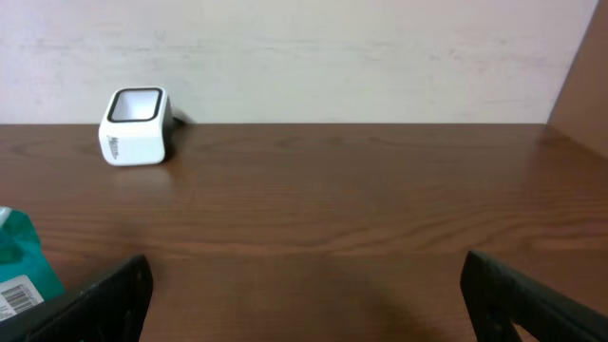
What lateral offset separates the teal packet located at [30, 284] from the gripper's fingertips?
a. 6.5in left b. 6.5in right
a
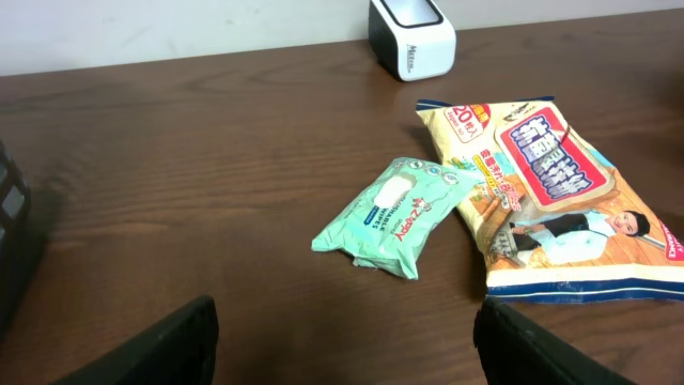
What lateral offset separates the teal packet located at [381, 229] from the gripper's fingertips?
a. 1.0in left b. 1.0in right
b
